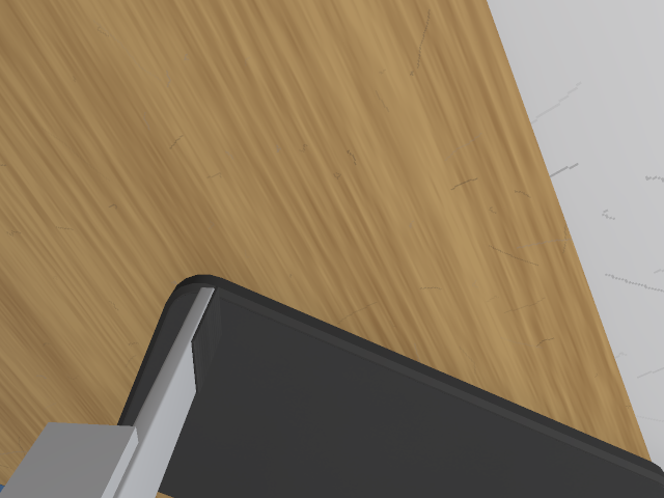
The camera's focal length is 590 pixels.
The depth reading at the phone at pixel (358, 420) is 16.7 cm.
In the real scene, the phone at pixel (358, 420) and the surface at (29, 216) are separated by 10.5 cm, point to point.
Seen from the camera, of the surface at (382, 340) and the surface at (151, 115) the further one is the surface at (382, 340).
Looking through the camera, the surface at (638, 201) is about 14.5 cm away.
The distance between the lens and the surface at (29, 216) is 15.5 cm.
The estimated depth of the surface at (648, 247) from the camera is 15.0 cm.
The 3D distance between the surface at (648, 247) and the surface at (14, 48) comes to 16.2 cm.
